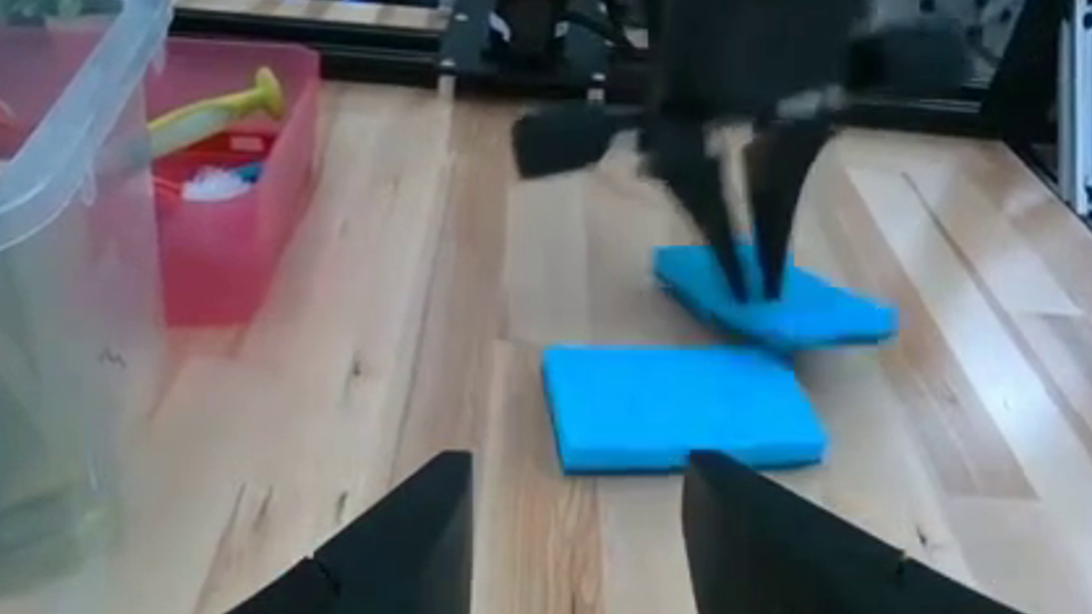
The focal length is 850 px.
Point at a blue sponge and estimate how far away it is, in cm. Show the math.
Position in the image: (649, 403)
Opposite edges: (549, 410), (811, 410)
Apparent size = 811 - 549 = 262 px
True size: about 10.7 cm
Depth = focal length * true size / apparent size = 850 * 10.7 / 262 = 34.7 cm
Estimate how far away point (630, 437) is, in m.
0.325
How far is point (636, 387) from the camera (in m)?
0.347
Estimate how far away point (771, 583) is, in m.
0.078
